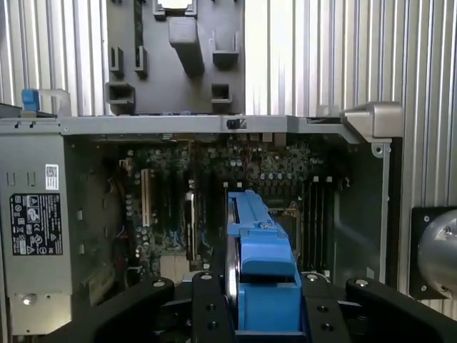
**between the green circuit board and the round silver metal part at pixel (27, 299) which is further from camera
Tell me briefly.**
My answer is the green circuit board.

